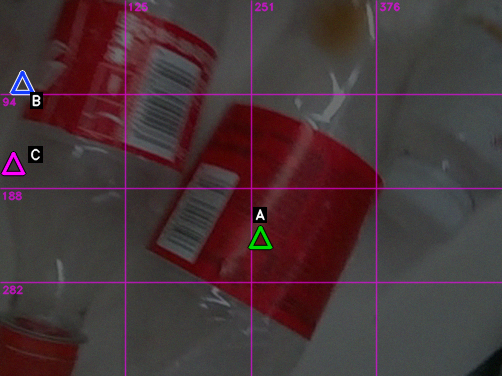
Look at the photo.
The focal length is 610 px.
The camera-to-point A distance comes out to 20.1 centimetres.
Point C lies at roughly 20.2 centimetres from the camera.
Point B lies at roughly 23.1 centimetres from the camera.
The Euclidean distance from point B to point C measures 4.5 centimetres.
